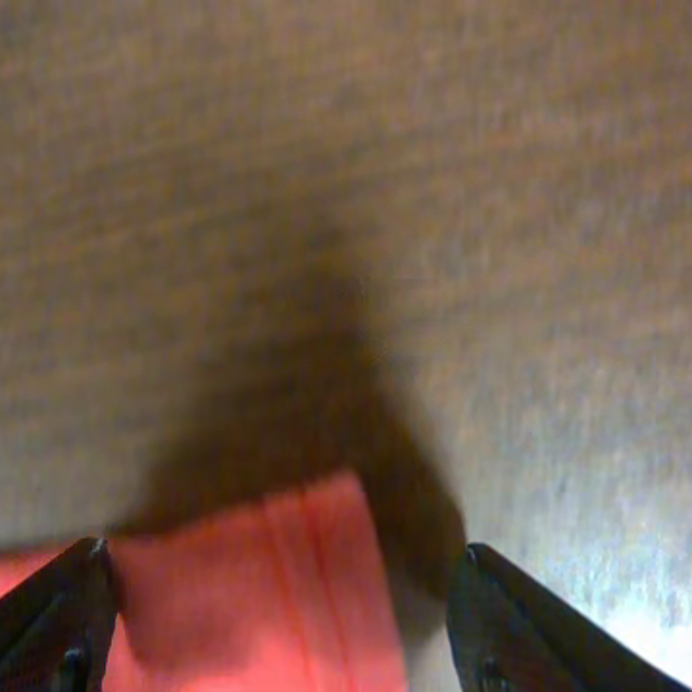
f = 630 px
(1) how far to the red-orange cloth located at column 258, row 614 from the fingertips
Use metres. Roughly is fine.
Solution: About 0.01 metres.
